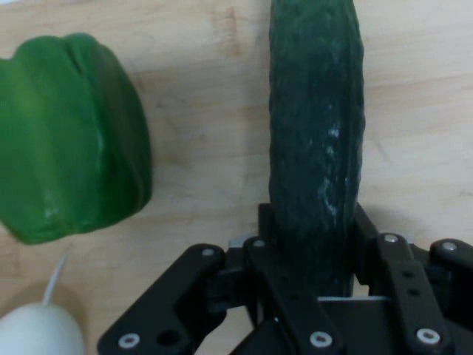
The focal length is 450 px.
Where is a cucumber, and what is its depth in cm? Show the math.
Location: (315, 44)
Opposite edges: (270, 147), (361, 147)
Size in the image = 361 - 270 = 91 px
True size ≈ 3.2 cm
Distance from the camera = focal length · true size / size in the image = 450 · 3.2 / 91 = 15.8 cm
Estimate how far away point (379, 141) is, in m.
0.19
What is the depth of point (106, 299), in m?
0.21
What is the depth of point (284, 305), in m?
0.11
